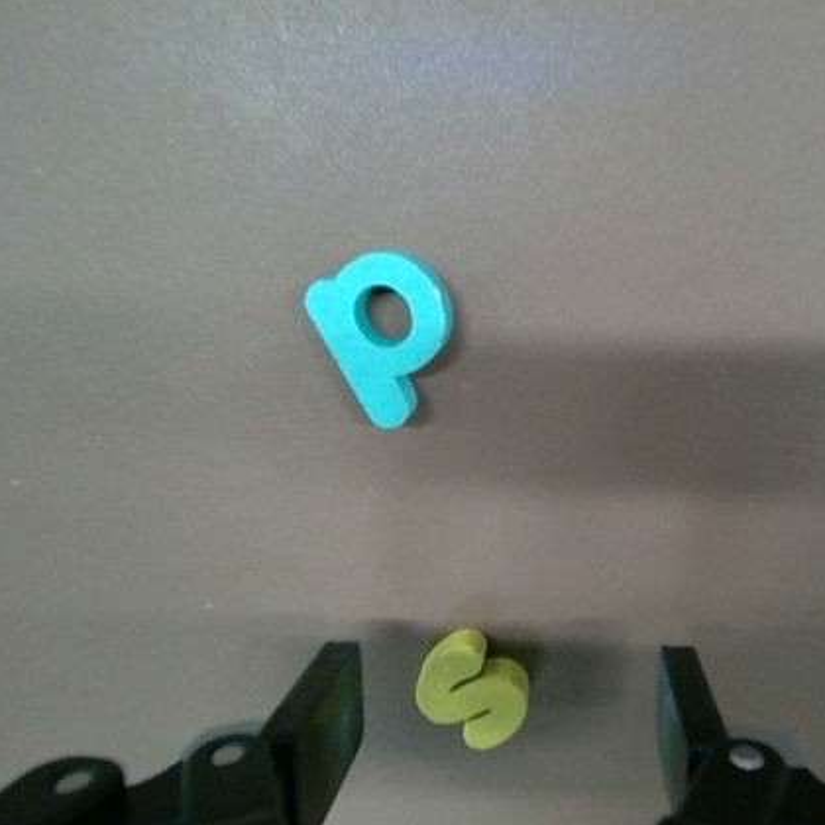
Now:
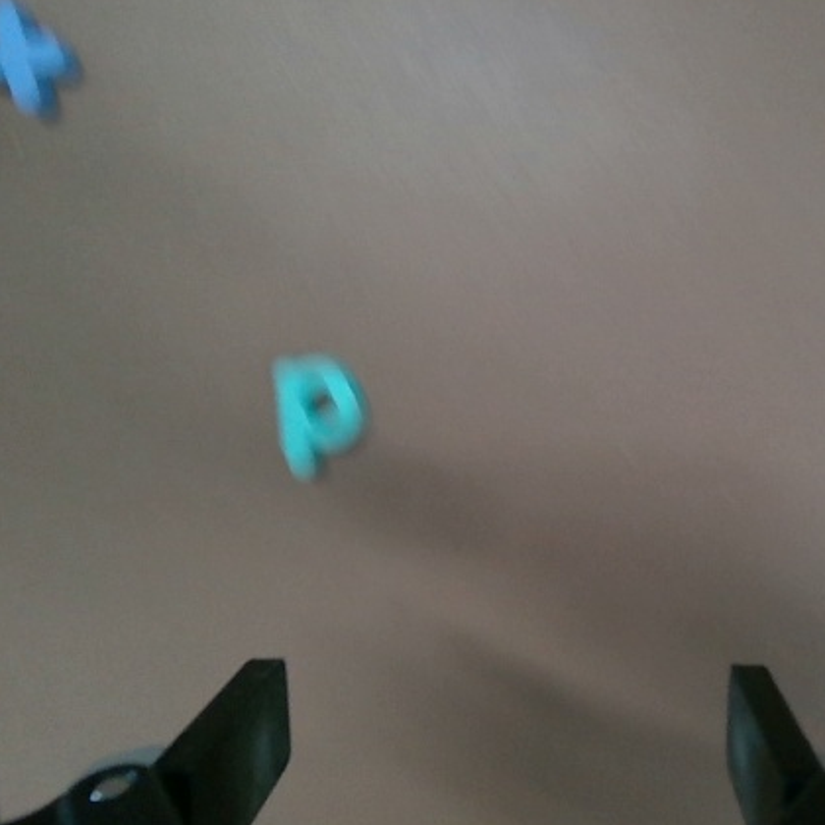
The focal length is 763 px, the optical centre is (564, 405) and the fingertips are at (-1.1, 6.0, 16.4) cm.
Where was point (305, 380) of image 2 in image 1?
[355, 294]
